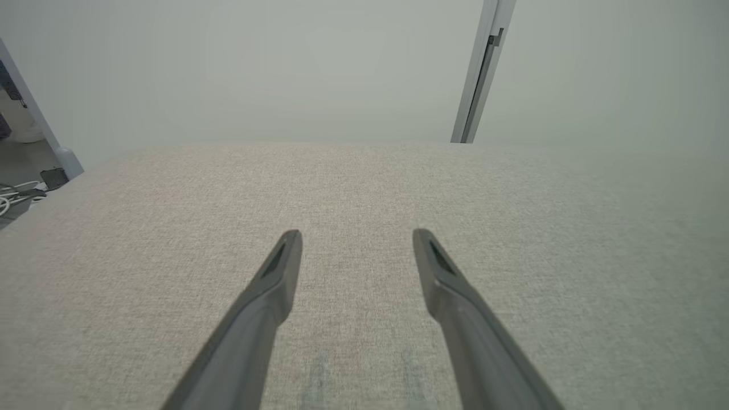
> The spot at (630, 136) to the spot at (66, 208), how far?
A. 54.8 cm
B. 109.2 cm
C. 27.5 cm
B
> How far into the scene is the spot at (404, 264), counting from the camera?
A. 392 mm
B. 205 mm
B
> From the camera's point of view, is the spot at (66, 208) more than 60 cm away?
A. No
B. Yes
A
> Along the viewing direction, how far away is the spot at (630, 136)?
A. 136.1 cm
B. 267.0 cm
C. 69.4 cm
C
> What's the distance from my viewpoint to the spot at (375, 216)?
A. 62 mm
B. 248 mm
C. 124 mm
B
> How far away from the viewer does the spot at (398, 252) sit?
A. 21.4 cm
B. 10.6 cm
A
